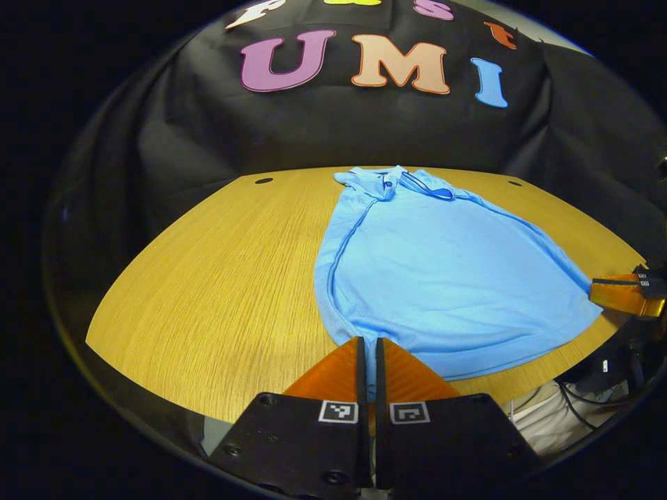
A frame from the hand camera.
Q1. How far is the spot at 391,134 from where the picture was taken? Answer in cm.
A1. roughly 63.0cm

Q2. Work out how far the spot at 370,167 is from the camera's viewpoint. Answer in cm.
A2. roughly 67.0cm

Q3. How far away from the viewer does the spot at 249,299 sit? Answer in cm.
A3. roughly 20.8cm

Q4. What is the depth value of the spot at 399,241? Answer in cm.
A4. roughly 27.0cm

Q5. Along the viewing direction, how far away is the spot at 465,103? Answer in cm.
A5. roughly 51.5cm

